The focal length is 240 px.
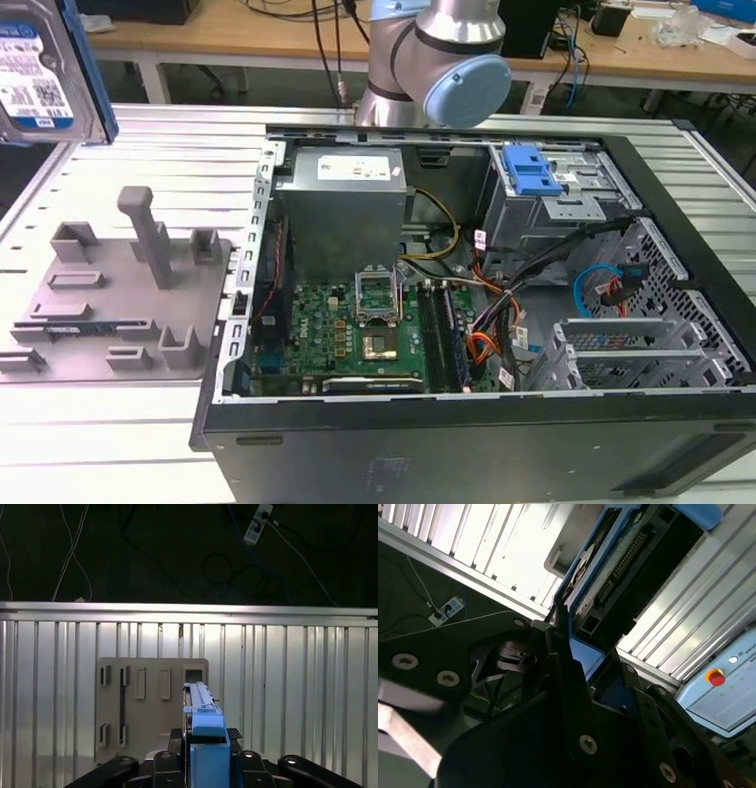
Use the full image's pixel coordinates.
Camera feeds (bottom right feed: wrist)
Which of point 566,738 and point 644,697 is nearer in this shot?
point 566,738

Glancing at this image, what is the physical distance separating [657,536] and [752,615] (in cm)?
50.1

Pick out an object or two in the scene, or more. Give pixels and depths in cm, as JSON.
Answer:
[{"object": "disk", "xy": [625, 569], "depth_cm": 10.3}, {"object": "red button", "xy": [715, 677], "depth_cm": 48.5}]

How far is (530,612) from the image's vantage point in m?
0.463

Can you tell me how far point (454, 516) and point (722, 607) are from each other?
20.20 inches

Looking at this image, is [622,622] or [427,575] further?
[427,575]

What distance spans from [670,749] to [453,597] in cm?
140.7

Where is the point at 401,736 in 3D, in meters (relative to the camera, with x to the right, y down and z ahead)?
(-0.043, 0.024, 0.061)

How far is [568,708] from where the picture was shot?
72 millimetres

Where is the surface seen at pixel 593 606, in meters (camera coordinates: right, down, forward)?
(0.013, -0.018, 0.112)

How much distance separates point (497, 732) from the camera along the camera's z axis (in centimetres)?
6.3

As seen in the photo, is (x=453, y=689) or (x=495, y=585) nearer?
(x=453, y=689)

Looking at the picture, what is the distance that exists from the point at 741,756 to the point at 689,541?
2.505 metres

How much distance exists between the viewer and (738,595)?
1.455ft

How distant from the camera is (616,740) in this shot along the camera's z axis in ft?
0.254

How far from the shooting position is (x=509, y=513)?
14.74 inches

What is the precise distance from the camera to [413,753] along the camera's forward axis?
6.0 cm

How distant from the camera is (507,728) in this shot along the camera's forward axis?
0.214 ft
